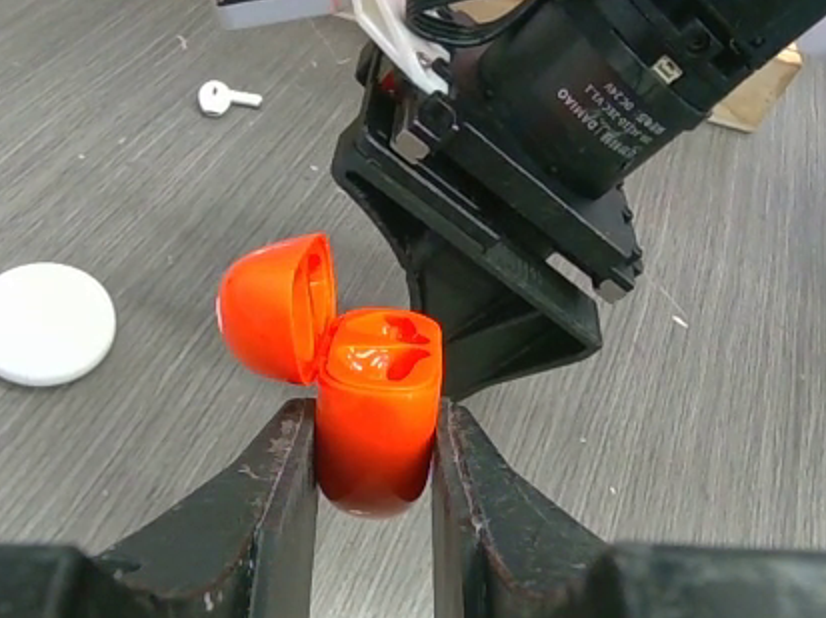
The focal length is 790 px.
The width of the lid at (279,295) is 0.021 m.
